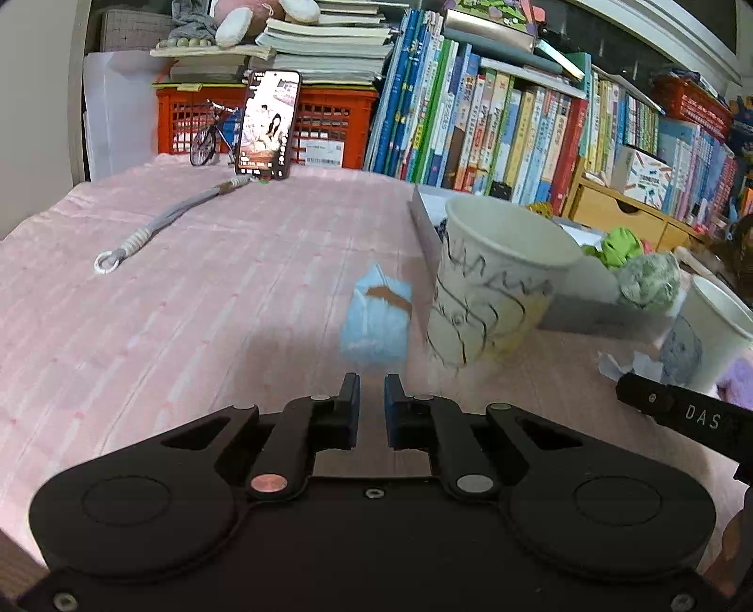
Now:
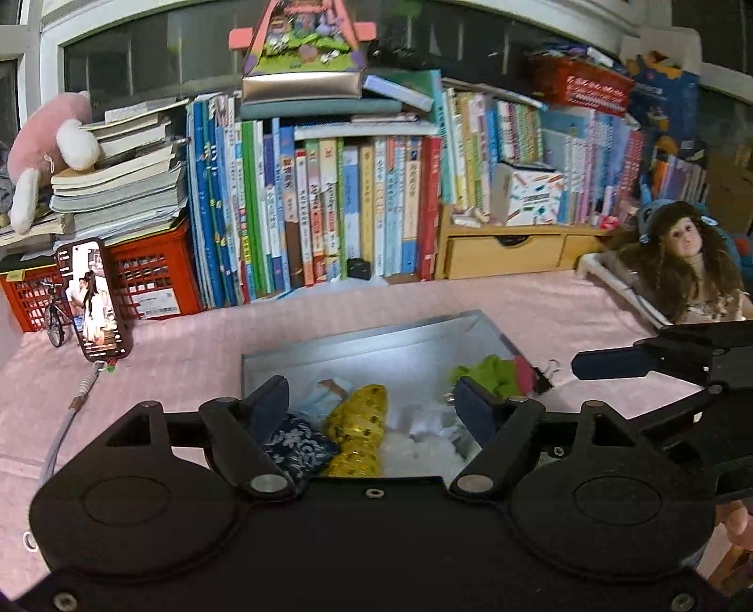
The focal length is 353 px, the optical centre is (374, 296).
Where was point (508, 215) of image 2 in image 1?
[626, 186]
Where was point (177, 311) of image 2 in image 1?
[338, 165]
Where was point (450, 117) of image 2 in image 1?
[593, 95]
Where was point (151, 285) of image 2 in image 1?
[324, 135]
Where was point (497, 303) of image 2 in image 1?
hidden
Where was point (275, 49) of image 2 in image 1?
[470, 2]
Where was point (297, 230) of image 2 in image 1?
[462, 137]
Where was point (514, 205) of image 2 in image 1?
[632, 179]
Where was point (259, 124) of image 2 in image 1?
[456, 44]
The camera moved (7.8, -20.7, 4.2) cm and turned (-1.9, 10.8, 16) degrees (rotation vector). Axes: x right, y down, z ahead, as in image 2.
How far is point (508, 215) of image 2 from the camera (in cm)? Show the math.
Match in image 1: (626, 186)
Lens distortion: too large to triangulate
Estimated depth ≈ 54.5 cm
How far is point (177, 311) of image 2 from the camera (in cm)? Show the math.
Match in image 1: (338, 165)
Lens distortion: too large to triangulate
Estimated depth ≈ 45.2 cm
